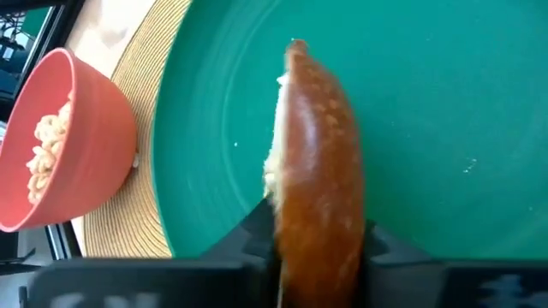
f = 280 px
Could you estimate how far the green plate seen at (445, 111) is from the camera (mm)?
I'd say 119 mm.
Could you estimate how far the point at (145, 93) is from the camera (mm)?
I'd say 298 mm.
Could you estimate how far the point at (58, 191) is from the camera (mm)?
I'd say 195 mm.
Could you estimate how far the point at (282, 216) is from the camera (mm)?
I'd say 71 mm.
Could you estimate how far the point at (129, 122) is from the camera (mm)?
I'd say 233 mm.
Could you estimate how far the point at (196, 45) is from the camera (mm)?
I'd say 197 mm.
